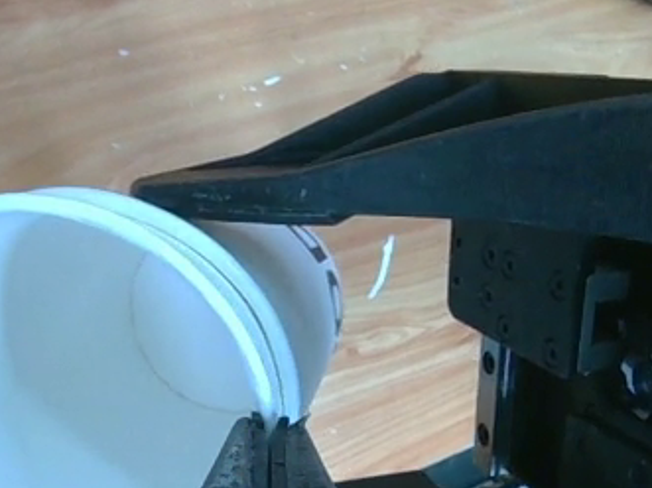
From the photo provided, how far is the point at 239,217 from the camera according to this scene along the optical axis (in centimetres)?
16.9

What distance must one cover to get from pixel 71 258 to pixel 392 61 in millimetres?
279

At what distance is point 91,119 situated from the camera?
0.37 m

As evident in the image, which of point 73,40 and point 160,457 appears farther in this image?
point 73,40

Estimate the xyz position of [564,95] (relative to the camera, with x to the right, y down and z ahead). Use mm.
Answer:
(44, -27, 166)

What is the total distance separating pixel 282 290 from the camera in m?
0.17

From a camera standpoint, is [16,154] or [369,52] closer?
[16,154]

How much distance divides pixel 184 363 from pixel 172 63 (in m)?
0.21

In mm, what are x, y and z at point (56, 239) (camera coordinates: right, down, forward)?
(-59, -1, 183)

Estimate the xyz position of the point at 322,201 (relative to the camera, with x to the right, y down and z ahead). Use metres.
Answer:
(-0.001, -0.008, 0.161)

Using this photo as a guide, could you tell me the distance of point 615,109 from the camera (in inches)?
5.20

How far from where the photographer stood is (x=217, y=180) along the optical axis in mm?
170

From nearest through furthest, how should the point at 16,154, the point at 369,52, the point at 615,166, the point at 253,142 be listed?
the point at 615,166
the point at 16,154
the point at 253,142
the point at 369,52

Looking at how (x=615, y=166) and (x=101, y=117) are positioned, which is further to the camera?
(x=101, y=117)

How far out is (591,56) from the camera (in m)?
0.49

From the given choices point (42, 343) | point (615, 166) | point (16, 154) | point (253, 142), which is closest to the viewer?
point (615, 166)

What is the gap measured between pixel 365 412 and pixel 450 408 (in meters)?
0.05

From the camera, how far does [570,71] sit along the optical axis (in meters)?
0.49

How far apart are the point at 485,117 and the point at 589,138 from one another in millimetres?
49

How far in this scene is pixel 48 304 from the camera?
0.616 feet

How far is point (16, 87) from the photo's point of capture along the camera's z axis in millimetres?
358

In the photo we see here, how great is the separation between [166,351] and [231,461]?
0.10 metres

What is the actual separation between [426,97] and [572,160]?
6.8cm
